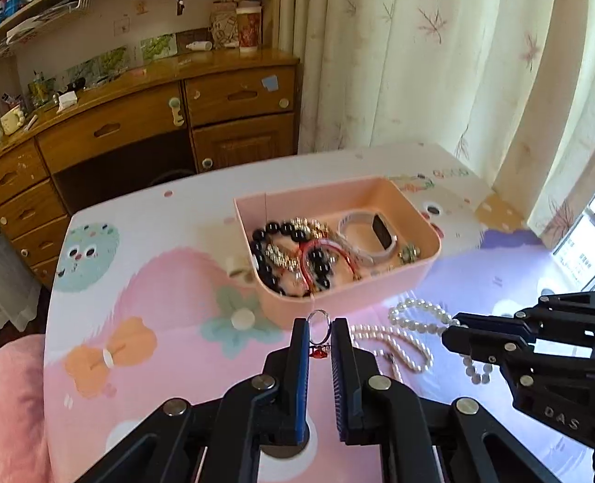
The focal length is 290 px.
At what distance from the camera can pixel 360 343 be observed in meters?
0.224

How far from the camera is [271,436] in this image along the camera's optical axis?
6.0 cm

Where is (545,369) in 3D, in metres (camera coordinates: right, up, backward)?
(0.120, -0.061, -0.088)

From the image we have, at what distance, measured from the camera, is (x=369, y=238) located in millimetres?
306

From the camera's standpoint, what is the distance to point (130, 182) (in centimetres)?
79.6

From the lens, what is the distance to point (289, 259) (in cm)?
27.5

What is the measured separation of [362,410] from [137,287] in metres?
0.265

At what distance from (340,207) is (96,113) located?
2.429 feet

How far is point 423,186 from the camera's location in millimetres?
385

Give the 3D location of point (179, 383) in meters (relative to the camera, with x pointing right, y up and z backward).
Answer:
(-0.098, -0.113, -0.196)

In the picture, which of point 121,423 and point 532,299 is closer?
point 121,423

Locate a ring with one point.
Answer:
(318, 323)

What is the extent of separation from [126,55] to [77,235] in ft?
3.459

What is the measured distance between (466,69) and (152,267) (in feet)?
1.800

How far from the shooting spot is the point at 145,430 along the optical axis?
0.050m

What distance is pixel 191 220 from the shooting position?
0.324 m

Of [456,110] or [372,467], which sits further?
[456,110]
